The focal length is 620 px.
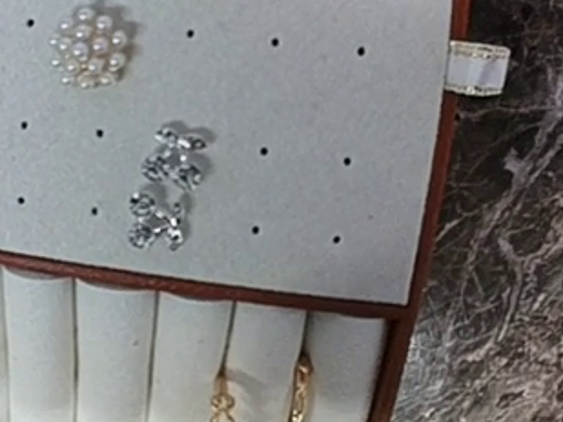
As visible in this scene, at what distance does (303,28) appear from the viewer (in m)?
0.10

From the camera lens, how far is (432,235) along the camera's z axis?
0.361ft

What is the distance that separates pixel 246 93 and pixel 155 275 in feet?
0.12

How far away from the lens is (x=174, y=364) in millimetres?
117

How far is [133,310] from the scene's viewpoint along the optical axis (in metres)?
0.12

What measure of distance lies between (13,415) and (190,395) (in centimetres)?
4.0

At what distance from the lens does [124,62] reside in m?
0.10

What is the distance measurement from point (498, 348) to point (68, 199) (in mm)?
103

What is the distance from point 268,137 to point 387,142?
2.0 centimetres

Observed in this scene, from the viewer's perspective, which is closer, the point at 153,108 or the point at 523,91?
the point at 153,108

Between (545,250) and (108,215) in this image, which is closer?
(108,215)

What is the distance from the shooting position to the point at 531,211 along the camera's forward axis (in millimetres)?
134

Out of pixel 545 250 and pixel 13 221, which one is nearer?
pixel 13 221

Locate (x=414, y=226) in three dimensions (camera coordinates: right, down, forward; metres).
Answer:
(0.023, 0.003, 0.109)

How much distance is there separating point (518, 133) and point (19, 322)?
4.36 inches

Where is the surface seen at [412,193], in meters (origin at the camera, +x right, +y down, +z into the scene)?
(0.023, -0.003, 0.107)

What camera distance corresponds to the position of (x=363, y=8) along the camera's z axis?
9.9cm

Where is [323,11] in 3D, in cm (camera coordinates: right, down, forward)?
(0.7, -3.3, 10.0)

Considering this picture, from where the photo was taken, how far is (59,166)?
0.348 ft

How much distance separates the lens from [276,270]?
11.1cm
